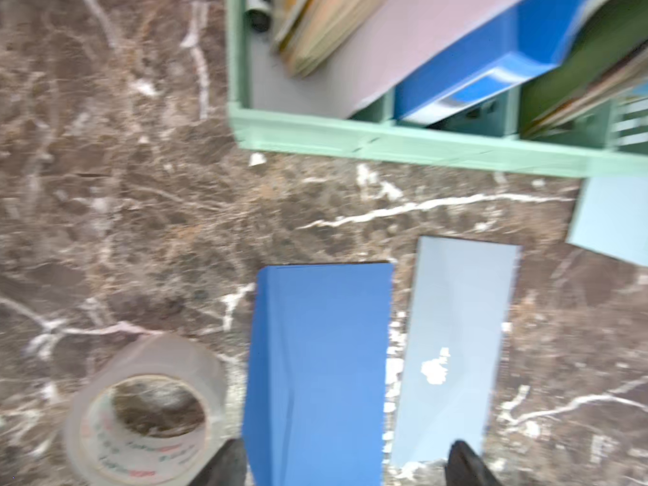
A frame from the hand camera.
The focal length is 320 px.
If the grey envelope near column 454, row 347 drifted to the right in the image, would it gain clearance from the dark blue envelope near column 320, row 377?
yes
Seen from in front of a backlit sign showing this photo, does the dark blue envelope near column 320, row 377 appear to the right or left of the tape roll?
right
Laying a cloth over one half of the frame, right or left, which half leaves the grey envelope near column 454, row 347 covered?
right
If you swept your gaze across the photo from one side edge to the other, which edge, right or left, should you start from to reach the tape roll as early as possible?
left
